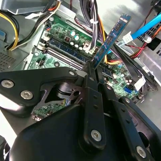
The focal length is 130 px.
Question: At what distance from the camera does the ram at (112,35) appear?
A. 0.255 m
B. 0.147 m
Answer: B

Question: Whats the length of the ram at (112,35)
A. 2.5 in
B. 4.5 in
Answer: A

